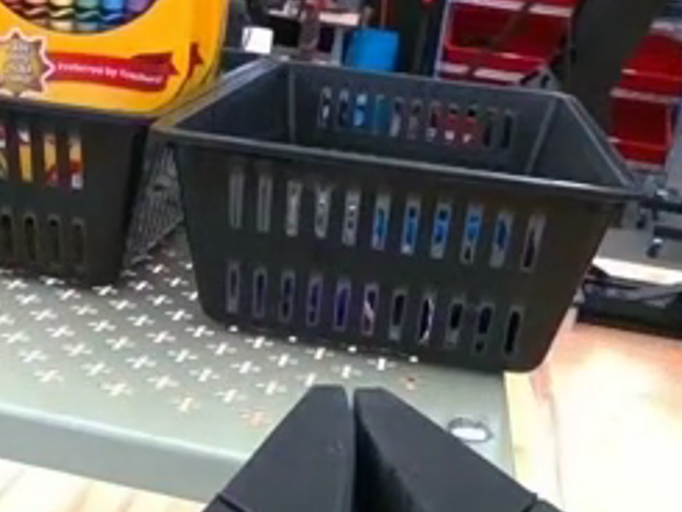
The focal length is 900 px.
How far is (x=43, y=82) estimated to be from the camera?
0.270 meters

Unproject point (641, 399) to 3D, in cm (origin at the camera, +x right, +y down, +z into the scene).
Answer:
(19.1, 9.2, 59.2)

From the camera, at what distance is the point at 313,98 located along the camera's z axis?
34.7 centimetres

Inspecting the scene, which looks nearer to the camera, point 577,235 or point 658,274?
point 577,235

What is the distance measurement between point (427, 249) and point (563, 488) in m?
0.309

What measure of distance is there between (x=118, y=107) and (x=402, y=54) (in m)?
3.980

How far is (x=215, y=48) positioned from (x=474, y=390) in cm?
15.9

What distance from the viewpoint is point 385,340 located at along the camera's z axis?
22.7 cm

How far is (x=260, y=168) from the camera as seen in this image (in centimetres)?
20.6

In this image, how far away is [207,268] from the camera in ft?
0.731

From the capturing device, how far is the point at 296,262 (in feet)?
0.716

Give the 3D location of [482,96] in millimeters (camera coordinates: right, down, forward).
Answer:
(52, -60, 344)

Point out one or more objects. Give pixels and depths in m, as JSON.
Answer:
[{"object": "crayon box", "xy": [84, 4], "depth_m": 0.265}]

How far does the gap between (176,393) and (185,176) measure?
5.1cm

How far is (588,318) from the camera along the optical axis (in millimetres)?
712

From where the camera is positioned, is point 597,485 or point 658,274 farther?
point 658,274

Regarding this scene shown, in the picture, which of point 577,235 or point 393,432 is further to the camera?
point 577,235

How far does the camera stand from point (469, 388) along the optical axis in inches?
8.74
